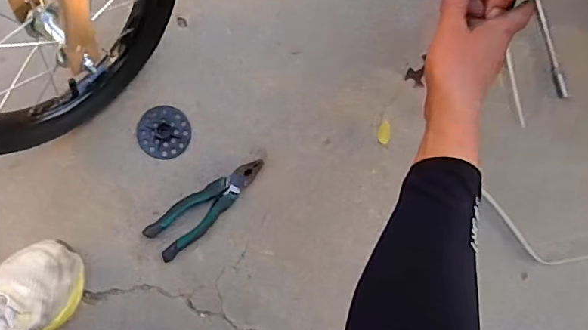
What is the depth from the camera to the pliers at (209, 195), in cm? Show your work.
Edge pixels: (155, 238), (252, 160)
Physical size across the view ≈ 17.9 cm
Size in the image = √((252 − 155)² + (238 − 160)²) = 124 px
Focal length ≈ 460 px
Depth = focal length × physical size ÷ size in the image = 460 × 17.9 ÷ 124 = 66.4 cm
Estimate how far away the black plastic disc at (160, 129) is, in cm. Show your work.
Edge pixels: (135, 132), (192, 132)
Physical size across the view ≈ 8.3 cm
Size in the image = 192 − 135 = 57 px
Depth = focal length × physical size ÷ size in the image = 460 × 8.3 ÷ 57 = 67.0 cm
